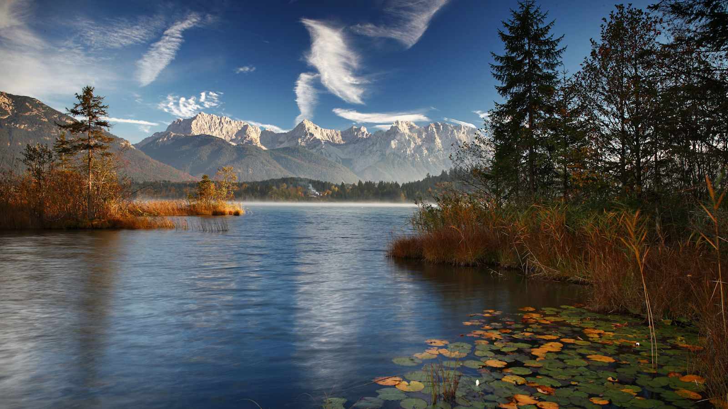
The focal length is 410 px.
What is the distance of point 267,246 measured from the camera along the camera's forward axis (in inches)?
957

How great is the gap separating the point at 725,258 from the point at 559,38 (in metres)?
21.8

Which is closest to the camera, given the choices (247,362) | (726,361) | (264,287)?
(726,361)

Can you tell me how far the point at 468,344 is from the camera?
263 inches

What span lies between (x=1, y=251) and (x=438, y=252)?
19.2 m

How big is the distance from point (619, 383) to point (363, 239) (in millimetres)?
23308

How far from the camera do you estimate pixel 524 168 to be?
80.0 ft

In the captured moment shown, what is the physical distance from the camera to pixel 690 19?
40.5ft

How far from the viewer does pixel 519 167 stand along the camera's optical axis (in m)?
24.8

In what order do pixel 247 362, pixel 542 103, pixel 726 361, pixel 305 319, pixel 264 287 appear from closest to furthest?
pixel 726 361 → pixel 247 362 → pixel 305 319 → pixel 264 287 → pixel 542 103

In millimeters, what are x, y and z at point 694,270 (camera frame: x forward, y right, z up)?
(7488, 5961, -1187)

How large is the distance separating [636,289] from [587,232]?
3532 millimetres

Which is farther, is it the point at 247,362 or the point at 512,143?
the point at 512,143

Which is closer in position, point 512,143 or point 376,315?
point 376,315

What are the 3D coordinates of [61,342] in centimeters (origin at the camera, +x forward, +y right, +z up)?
(721, -526, -241)

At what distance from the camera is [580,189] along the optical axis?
18.4 m

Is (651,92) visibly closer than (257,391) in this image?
No

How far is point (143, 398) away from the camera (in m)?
4.98

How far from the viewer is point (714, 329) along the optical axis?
486cm

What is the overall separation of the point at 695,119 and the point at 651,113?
4.24 feet

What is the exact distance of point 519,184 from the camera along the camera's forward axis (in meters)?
25.5

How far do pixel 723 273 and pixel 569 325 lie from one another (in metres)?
2.49

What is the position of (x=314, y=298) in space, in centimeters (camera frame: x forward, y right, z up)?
(1112, -134, -252)
